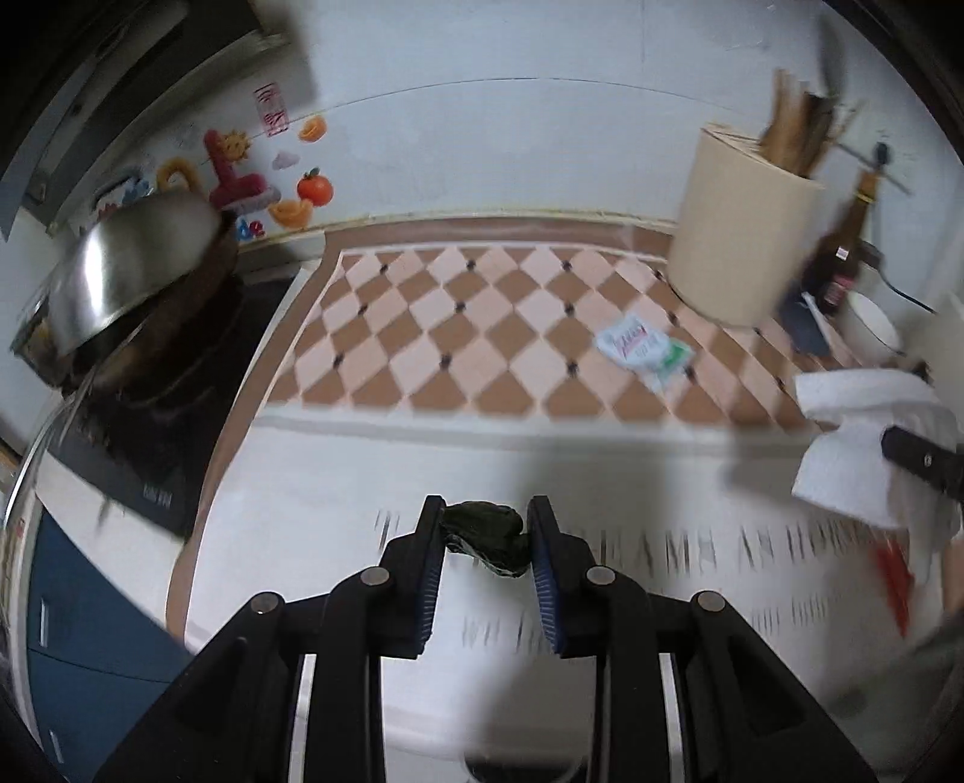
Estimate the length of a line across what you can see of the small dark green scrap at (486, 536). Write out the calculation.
Real size ≈ 2.0 cm
Endpoints: (481, 561), (494, 503)
Apparent size = sqrt((494 - 481)^2 + (561 - 503)^2) = 59 px
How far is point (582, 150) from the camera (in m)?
0.377
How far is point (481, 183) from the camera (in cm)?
44.0
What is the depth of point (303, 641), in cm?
6.4
